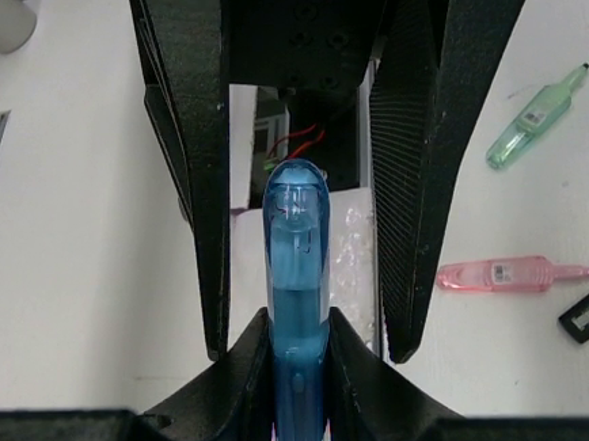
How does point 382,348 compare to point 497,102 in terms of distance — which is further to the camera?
point 497,102

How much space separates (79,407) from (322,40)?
48.8 cm

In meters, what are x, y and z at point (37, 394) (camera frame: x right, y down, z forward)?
(-0.262, 0.177, 0.539)

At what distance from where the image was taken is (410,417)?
71mm

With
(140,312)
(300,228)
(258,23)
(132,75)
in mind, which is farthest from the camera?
(132,75)

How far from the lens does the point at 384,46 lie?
0.451ft

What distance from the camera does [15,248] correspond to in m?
0.635

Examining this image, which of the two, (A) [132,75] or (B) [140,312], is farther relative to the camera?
(A) [132,75]

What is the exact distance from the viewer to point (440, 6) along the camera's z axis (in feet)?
0.330

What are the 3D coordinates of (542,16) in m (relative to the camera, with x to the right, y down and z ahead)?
(0.228, -0.187, 0.488)

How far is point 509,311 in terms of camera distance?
400mm

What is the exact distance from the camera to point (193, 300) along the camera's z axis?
0.510 m

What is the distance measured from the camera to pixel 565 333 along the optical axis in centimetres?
38.0

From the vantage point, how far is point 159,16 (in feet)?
0.300

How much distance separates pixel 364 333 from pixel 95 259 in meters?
0.313

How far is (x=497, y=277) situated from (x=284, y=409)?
0.325 metres

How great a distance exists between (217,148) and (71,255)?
1.793 ft

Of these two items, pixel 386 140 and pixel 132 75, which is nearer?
pixel 386 140

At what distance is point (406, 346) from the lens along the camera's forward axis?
0.438 ft

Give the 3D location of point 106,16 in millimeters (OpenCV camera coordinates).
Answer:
(-257, -278, 741)

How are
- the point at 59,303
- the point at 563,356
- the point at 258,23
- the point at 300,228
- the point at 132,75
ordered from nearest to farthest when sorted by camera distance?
1. the point at 300,228
2. the point at 258,23
3. the point at 563,356
4. the point at 59,303
5. the point at 132,75

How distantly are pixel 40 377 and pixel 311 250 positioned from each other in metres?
0.537
